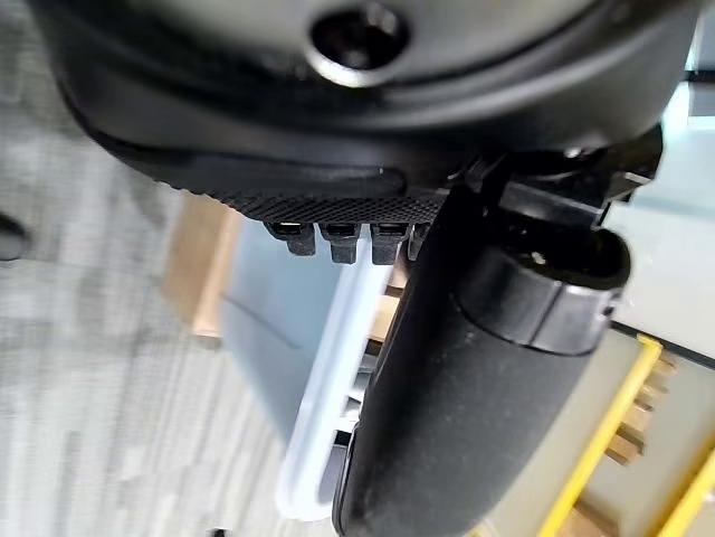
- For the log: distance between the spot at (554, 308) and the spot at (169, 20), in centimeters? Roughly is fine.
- 8 cm
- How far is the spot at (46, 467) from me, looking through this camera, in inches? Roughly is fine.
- 25 in
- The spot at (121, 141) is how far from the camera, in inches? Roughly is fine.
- 2 in
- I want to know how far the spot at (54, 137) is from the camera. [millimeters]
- 466 mm
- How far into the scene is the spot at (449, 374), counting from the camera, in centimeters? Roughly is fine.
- 8 cm
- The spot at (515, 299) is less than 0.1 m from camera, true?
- yes
